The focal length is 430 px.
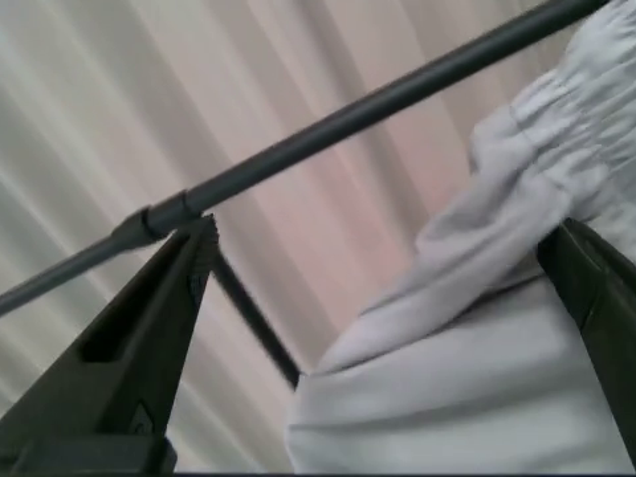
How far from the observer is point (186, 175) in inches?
44.93

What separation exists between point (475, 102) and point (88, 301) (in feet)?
4.023

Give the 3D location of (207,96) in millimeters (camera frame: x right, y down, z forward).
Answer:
(-268, -349, 1073)

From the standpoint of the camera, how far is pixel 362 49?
97.9 cm

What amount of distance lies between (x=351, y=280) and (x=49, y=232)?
86.6 centimetres

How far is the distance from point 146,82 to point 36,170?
409 millimetres

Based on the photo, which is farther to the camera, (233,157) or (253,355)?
(253,355)

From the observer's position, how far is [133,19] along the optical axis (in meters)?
1.006

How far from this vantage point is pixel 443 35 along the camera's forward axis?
0.938 metres

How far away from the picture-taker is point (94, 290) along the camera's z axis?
131.3 centimetres

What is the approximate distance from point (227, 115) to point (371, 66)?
1.231 feet

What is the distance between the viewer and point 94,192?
121.5 cm

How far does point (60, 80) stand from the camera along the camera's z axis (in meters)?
1.075

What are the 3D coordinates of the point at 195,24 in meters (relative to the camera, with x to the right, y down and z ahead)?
(-0.277, -0.488, 0.996)

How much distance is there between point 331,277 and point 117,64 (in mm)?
762

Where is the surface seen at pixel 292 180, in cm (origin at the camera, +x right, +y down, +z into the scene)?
(-6.3, -14.8, 111.7)

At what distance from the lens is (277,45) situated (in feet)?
3.268

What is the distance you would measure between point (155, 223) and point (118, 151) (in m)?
0.824

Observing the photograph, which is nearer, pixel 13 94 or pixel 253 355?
pixel 13 94

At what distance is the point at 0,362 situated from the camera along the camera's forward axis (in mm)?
1416
